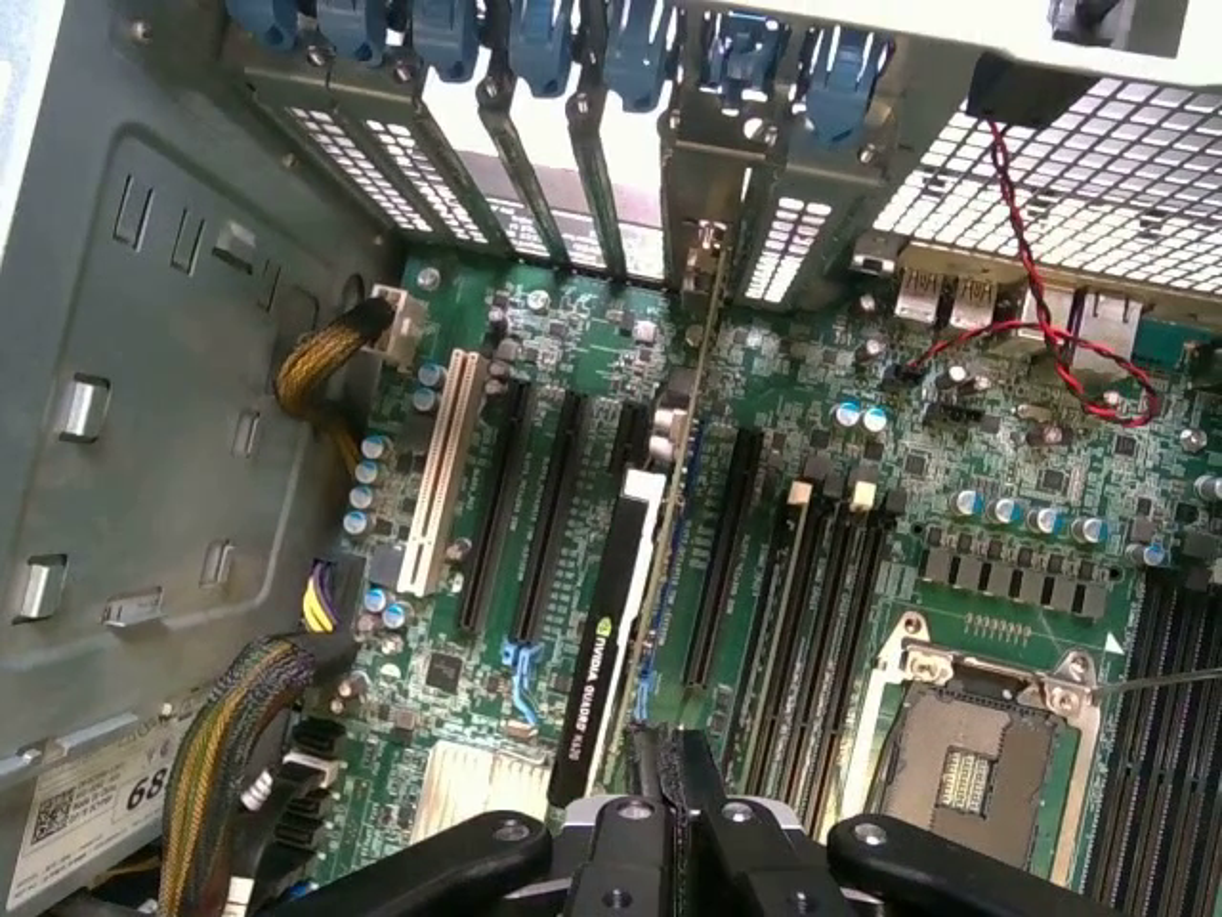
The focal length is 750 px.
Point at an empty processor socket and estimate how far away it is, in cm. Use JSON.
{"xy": [976, 755], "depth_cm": 25.1}
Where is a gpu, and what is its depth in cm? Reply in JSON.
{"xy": [621, 633], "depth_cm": 19.0}
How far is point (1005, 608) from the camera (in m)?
0.25
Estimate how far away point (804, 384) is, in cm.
26.3
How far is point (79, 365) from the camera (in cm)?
15.2
